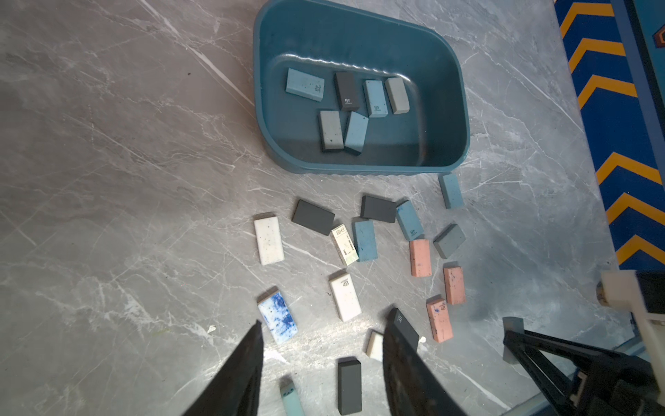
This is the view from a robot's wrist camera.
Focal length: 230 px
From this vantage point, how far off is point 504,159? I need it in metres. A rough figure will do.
around 0.39 metres
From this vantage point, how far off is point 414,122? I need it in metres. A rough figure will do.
around 0.33 metres
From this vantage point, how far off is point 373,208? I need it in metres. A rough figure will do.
around 0.29 metres
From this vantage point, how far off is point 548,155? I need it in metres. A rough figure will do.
around 0.43 metres
